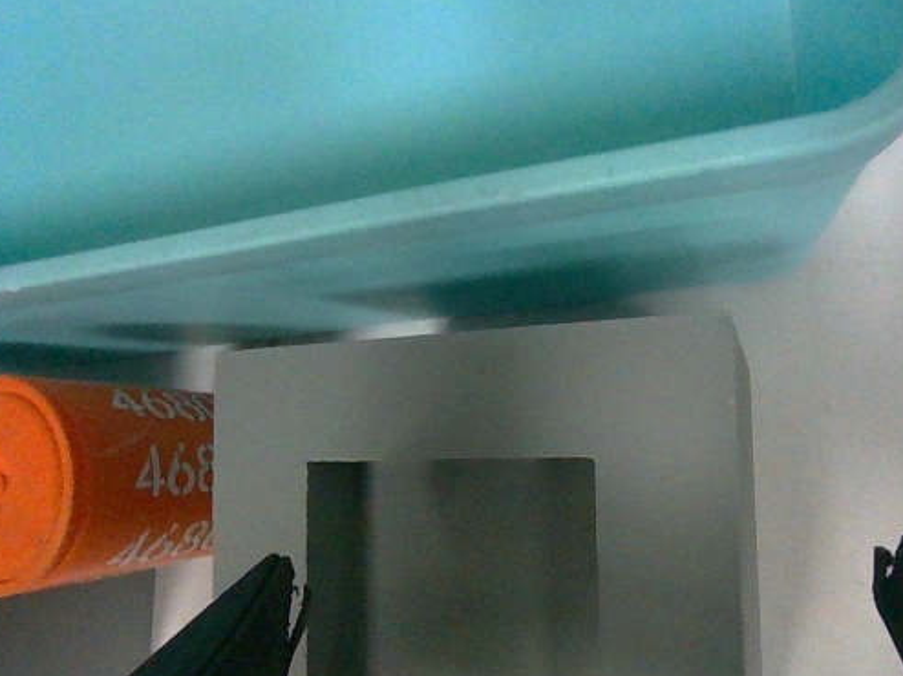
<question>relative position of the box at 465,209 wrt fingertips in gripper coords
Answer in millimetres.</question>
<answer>Should be 13 millimetres to the left, 44 millimetres up and 19 millimetres forward.</answer>
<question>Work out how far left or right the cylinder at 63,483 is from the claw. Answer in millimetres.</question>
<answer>It's 96 millimetres to the left.</answer>
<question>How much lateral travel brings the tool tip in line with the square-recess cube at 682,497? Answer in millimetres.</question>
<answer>About 18 millimetres to the right, I think.</answer>
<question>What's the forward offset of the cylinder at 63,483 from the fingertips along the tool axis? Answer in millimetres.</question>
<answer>41 millimetres.</answer>
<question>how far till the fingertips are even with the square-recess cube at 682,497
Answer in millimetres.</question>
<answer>Around 8 millimetres to go.</answer>
